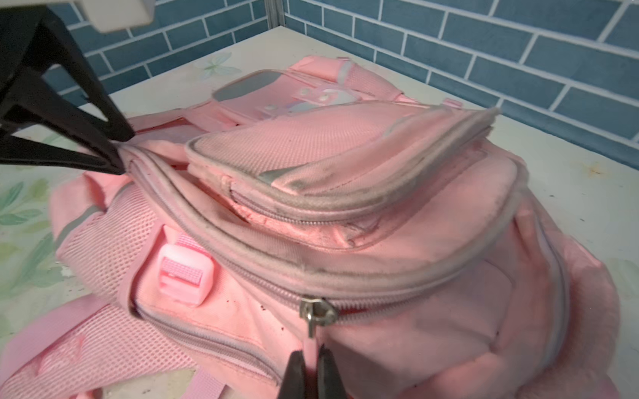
estimated 3D distance, the spot at 372,264 to the spot at 60,37:
0.20 m
estimated 3D distance, the spot at 351,21 to the spot at 434,45:
0.19 m
estimated 3D distance, the spot at 153,231 to the spot at 427,148:
0.17 m
